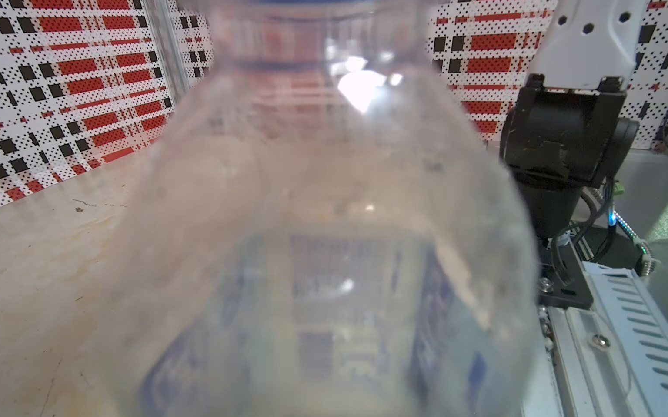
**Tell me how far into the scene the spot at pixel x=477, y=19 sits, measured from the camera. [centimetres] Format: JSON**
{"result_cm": 51}

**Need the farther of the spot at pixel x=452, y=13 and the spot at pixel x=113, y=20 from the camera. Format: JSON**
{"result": "spot at pixel x=113, y=20"}

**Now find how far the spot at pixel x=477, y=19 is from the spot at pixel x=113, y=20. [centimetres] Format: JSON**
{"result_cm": 72}

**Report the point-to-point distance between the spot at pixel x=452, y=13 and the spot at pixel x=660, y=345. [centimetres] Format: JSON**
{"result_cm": 51}

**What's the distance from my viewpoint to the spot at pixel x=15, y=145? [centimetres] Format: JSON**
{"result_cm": 51}

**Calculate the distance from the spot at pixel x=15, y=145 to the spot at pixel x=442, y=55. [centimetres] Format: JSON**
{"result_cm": 78}

